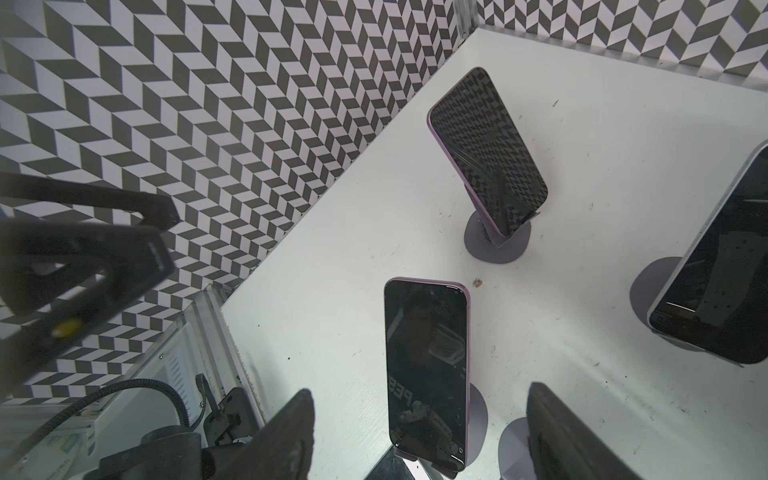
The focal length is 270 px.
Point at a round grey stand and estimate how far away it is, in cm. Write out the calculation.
Position in the image: (481, 249)
Opposite edges: (464, 233), (526, 245)
Span in pixels = sqrt((526 - 464)^2 + (245 - 233)^2) = 63 px
Actual span: about 7.8 cm
Depth = focal length * actual span / span in pixels = 270 * 7.8 / 63 = 33.4 cm
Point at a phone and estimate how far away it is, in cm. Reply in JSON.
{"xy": [425, 305], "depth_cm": 21.2}
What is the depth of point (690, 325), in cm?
20.8
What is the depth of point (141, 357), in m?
0.492
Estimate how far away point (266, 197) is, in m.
0.489
